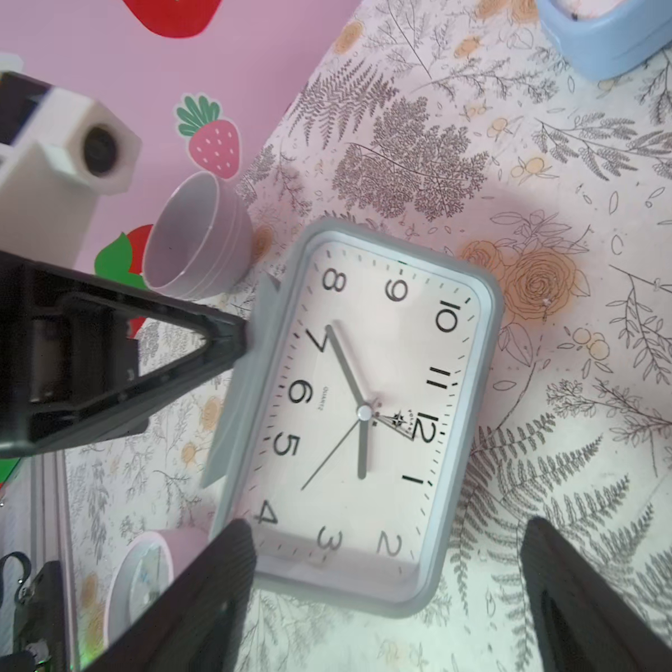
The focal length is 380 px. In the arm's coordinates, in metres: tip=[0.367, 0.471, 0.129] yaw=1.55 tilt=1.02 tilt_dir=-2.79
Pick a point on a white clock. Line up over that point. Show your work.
White clock: at (344, 437)
Spot straight below the gripper: (511, 536)
Gap right in the image ≈ -0.043 m
Gap up in the image ≈ 0.034 m
Image right, in the arm's axes = (cos(yaw), sin(yaw)) = (cos(1.55), sin(1.55)) = (0.021, 1.000)
Image up, in the arm's axes = (-sin(yaw), cos(yaw)) = (-1.000, 0.021)
Move = gap right · image right + gap up · image up = -0.043 · (0.021, 1.000) + 0.034 · (-1.000, 0.021) = (-0.035, -0.042) m
New position = tip + move = (0.367, 0.471) + (-0.035, -0.042) = (0.332, 0.429) m
Length of the move = √((-0.035)² + (-0.042)²) = 0.055 m
Lined up before the move (within 0.02 m)? 0.055 ≥ 0.02, so no
